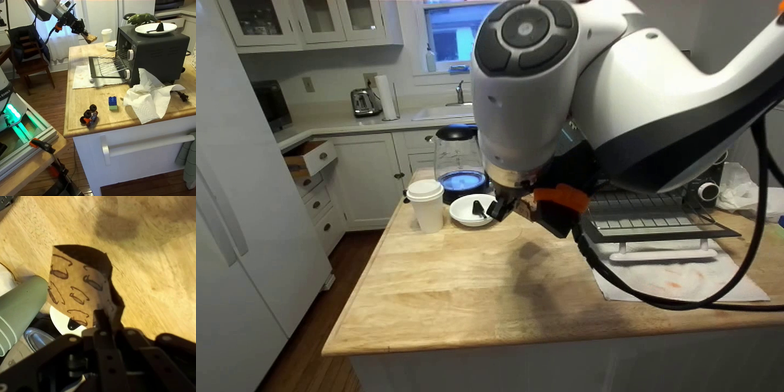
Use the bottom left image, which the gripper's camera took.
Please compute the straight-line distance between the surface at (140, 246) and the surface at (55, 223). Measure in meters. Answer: 0.140 meters
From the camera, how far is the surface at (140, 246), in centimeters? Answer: 30.1 centimeters
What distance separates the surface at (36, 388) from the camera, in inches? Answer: 3.3 inches
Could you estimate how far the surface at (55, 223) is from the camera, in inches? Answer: 13.5 inches
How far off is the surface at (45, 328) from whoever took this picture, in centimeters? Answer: 49.1 centimeters
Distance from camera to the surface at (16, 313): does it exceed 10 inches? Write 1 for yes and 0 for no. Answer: 1
